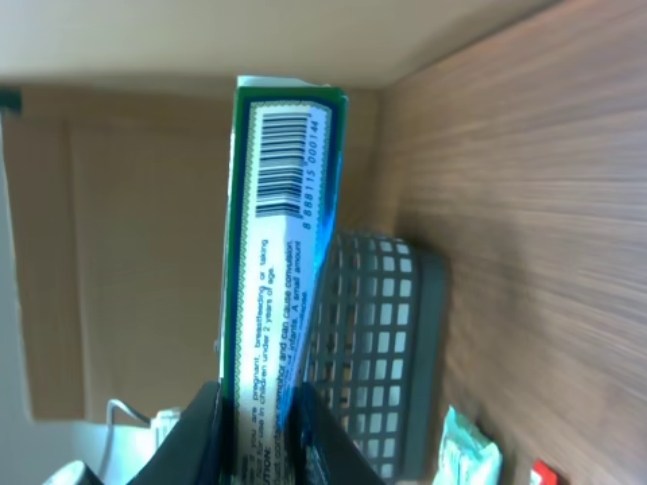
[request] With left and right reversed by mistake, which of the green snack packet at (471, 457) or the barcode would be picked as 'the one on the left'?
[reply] the green snack packet
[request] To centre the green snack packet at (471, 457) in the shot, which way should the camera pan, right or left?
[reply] right
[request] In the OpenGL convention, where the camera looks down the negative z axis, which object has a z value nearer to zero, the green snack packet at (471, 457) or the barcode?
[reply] the barcode
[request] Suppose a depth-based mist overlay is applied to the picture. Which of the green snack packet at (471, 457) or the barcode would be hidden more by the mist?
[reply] the green snack packet
